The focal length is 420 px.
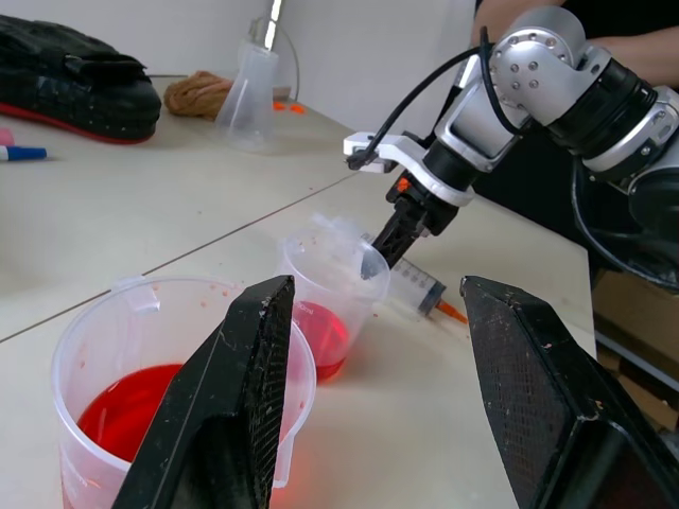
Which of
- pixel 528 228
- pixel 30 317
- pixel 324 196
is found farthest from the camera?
pixel 528 228

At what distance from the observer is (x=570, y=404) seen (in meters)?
0.059

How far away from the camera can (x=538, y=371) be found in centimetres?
6.6

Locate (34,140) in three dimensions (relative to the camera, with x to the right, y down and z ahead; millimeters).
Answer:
(-313, -119, 426)

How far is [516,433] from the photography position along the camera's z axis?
7.3 cm

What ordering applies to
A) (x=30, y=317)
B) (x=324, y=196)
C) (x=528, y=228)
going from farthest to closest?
(x=528, y=228)
(x=324, y=196)
(x=30, y=317)

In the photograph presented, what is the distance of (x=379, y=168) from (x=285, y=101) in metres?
0.553

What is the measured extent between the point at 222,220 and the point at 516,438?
390mm

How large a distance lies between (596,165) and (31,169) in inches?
19.01

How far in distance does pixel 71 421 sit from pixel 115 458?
17 millimetres

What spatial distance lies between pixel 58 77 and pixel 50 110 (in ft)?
0.118

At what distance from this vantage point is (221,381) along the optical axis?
0.063m

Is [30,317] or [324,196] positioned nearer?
[30,317]

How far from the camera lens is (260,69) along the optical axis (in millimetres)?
555

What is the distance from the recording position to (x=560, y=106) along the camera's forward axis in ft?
0.918

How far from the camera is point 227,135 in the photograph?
1.904 ft

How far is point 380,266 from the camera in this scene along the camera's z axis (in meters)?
0.296

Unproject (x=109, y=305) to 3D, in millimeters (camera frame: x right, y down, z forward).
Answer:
(-96, 21, 174)

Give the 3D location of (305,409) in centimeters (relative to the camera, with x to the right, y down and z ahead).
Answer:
(-1.2, 5.5, 14.7)

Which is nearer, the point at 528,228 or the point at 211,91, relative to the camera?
the point at 211,91

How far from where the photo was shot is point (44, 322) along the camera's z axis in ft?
0.861

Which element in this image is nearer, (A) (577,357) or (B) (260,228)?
(A) (577,357)

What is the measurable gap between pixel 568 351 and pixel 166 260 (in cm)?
33.7
